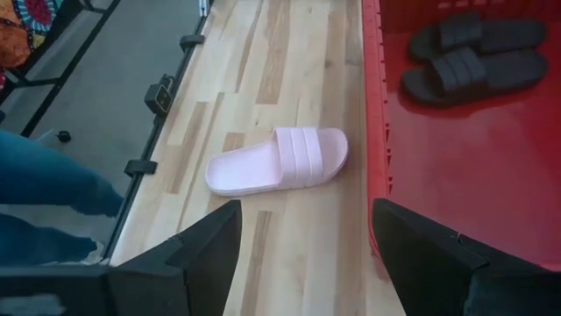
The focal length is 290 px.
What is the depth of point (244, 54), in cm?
66.7
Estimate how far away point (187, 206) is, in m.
0.495
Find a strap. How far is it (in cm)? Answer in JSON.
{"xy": [460, 29], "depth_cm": 53.1}
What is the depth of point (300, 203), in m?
0.476
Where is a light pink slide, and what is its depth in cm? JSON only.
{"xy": [294, 161], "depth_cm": 45.2}
